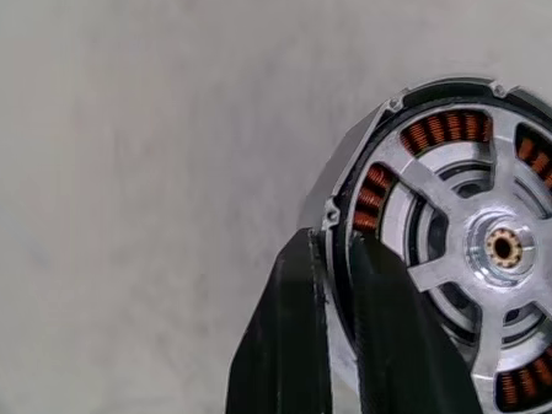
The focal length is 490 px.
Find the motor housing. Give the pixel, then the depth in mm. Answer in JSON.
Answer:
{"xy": [483, 261], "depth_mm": 108}

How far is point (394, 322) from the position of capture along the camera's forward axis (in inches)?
2.89

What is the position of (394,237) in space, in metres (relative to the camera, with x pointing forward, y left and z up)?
(0.107, -0.026, -0.007)

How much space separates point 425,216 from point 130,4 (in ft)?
0.486

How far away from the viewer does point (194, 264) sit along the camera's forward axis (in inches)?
7.15

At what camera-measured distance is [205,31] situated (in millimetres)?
193

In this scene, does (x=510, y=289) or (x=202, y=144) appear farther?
(x=202, y=144)

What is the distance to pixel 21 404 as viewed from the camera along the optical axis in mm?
167

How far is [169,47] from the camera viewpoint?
0.623 ft

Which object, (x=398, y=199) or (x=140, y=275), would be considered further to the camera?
(x=140, y=275)

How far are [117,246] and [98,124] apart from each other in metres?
0.047

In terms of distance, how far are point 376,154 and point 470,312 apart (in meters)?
0.042

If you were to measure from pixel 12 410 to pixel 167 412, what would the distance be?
51mm

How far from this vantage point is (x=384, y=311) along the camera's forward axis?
7.5 centimetres

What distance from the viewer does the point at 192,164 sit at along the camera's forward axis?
18.5cm

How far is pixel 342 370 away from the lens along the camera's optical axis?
0.100 meters

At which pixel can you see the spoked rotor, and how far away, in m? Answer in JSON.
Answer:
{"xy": [504, 246], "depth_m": 0.110}

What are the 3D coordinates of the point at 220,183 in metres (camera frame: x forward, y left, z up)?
(0.186, 0.021, 0.009)

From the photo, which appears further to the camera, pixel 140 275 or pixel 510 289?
pixel 140 275
